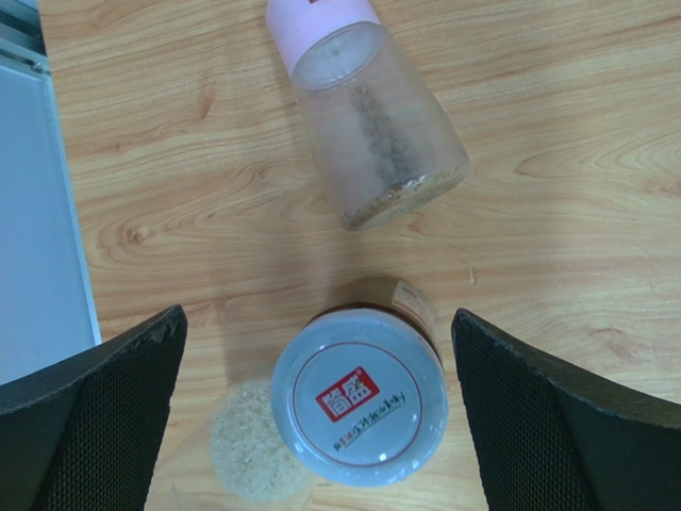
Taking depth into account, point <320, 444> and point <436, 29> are 8 inches apart.
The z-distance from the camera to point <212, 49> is 10 inches.
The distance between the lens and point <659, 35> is 8 inches.
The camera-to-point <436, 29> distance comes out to 9 inches.
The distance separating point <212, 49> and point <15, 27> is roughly 5 inches.
